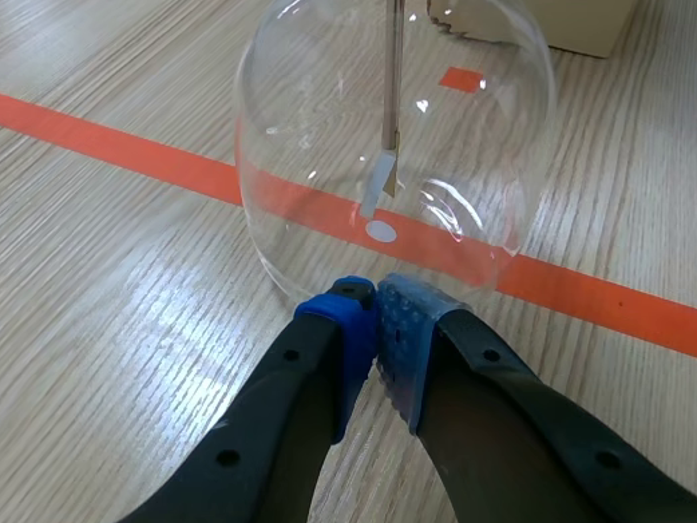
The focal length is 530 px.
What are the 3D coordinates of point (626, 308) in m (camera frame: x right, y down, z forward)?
(0.096, 0.016, 0.181)

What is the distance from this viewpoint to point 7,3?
12.92 inches

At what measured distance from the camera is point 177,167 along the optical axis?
229 millimetres

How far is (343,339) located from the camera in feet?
0.411

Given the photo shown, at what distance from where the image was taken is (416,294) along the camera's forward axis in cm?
13.5

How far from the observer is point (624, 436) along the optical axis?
0.153 m

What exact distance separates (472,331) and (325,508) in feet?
0.220

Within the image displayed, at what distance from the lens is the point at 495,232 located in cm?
20.3

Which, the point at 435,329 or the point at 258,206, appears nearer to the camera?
the point at 435,329

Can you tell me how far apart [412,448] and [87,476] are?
0.312 feet

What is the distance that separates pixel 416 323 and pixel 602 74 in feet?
0.692

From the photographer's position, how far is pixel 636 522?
0.222 feet

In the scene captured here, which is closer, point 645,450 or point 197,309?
point 645,450

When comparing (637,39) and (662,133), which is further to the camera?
(637,39)

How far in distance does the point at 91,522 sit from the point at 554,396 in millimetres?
127

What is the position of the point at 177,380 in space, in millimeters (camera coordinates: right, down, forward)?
(-55, 38, 166)

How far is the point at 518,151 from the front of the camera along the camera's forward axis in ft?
0.764

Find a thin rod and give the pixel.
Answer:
(393, 67)
